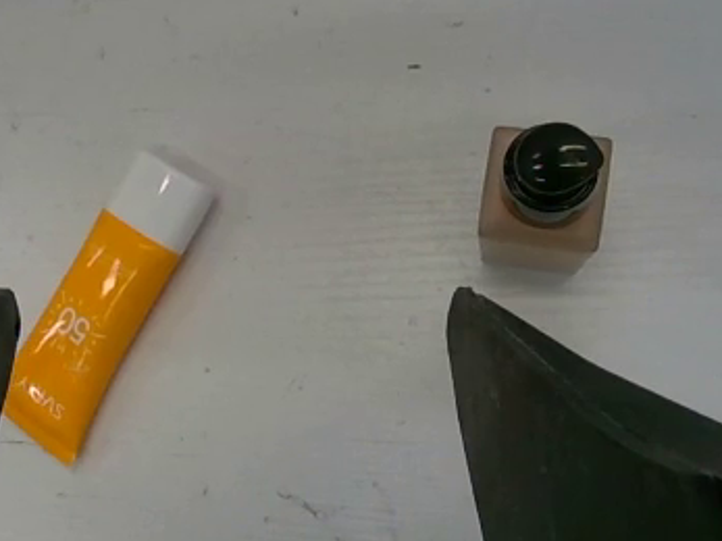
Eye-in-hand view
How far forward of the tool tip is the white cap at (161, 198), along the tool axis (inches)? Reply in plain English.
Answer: 4 inches along the approach axis.
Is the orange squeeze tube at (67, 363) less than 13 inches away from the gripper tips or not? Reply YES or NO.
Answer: YES.
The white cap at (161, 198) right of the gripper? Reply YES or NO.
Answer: NO.
